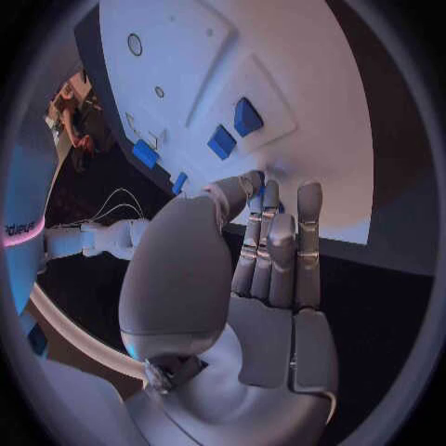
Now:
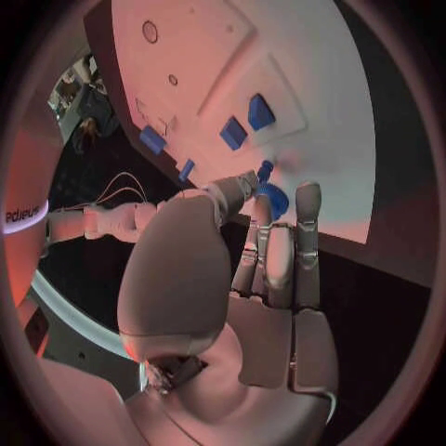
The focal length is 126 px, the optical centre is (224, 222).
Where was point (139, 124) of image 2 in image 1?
[132, 139]
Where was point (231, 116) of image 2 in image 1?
[219, 124]
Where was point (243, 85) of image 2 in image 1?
[228, 91]
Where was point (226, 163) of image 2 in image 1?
[217, 173]
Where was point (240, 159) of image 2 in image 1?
[230, 168]
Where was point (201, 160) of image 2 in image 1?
[193, 172]
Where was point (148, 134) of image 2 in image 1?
[141, 148]
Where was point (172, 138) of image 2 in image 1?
[164, 152]
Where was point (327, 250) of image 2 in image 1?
[327, 253]
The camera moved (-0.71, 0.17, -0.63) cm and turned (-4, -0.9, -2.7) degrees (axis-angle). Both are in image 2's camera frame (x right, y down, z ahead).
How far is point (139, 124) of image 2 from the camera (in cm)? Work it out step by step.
Same point in image 1: (132, 139)
Lens distortion: too large to triangulate
Depth by eye ≈ 24.2 cm
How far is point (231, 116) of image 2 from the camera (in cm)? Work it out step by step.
Same point in image 1: (219, 124)
Lens distortion: too large to triangulate
Depth by eye ≈ 11.0 cm
